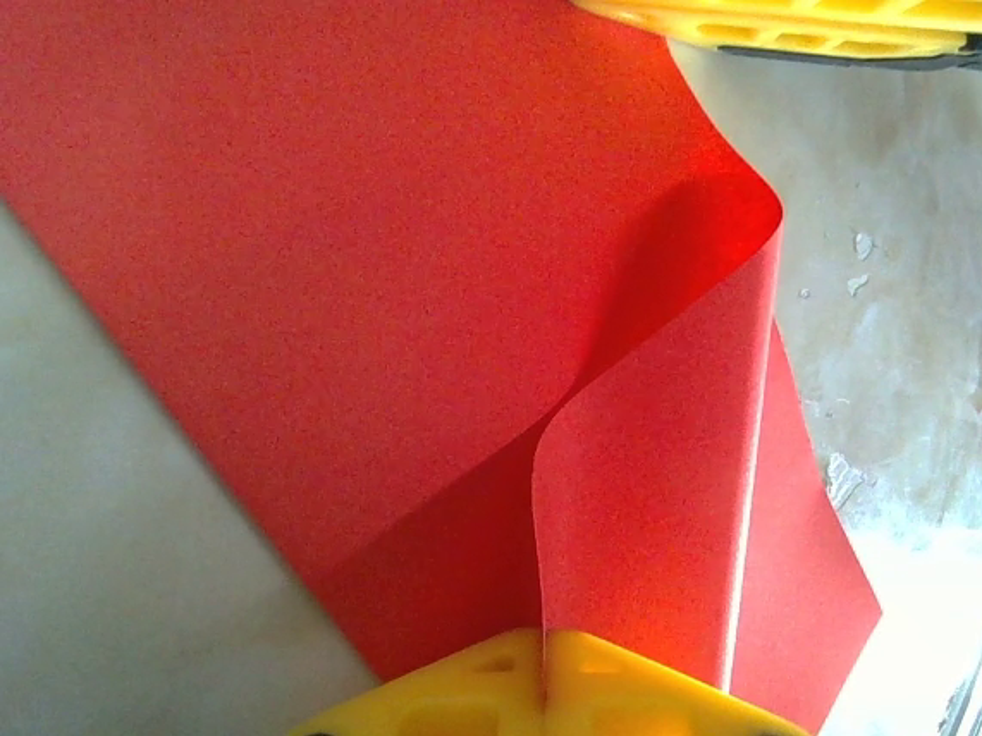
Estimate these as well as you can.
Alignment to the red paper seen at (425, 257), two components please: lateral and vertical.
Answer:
left 1.5 cm, then up 5.3 cm
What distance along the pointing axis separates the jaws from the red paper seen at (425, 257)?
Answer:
1.5 cm
